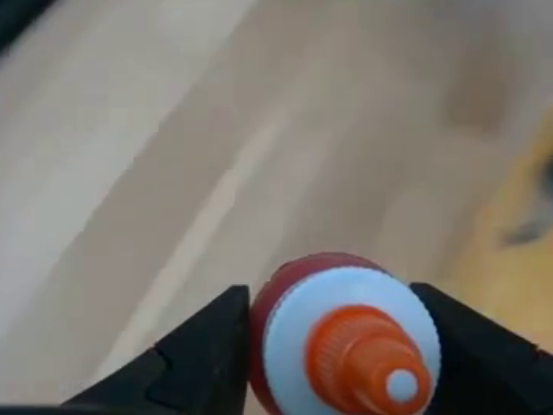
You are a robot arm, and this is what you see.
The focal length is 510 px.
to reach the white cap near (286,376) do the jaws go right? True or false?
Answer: false
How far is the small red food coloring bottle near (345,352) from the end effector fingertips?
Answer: Looks like 1.6 inches.
